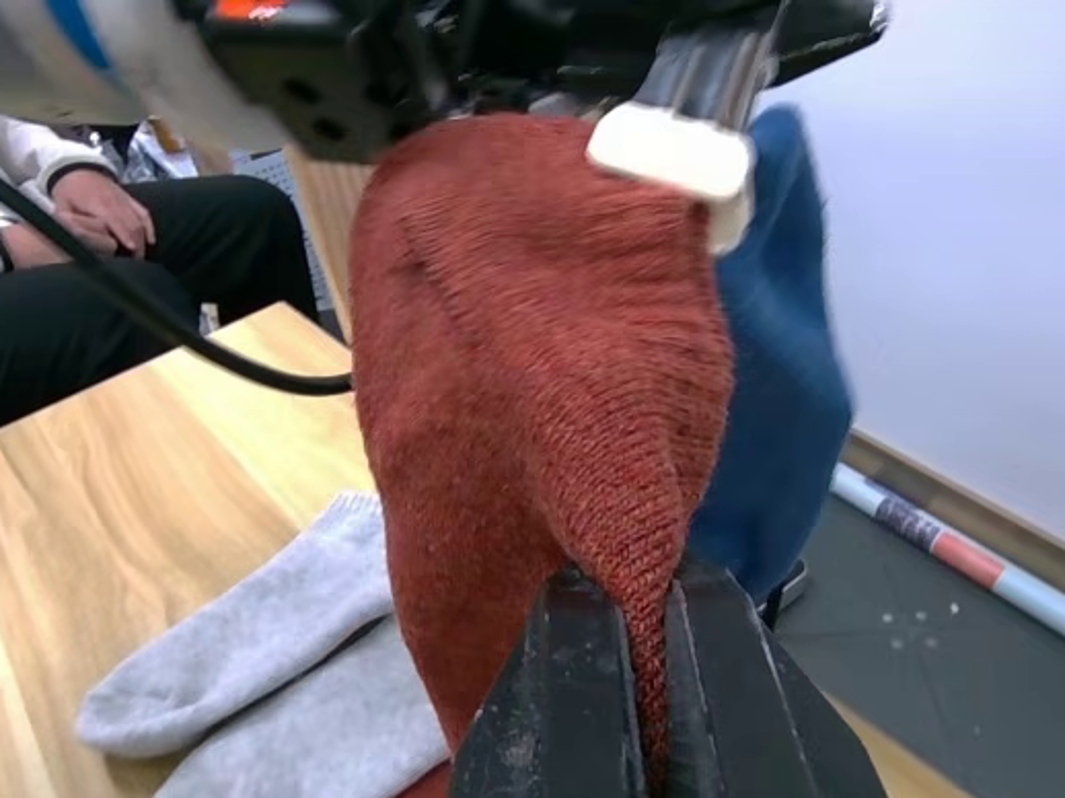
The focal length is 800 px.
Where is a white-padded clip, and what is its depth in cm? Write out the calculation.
Location: (702, 159)
Endpoints: (616, 109), (750, 210)
Apparent size = √((750 - 616)² + (210 - 109)²) = 168 px
Physical size ≈ 2.4 cm
Distance from the camera = focal length · physical size / apparent size = 800 · 2.4 / 168 = 11.4 cm
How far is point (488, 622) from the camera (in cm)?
12.0
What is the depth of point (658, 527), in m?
0.083
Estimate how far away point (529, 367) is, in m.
0.096
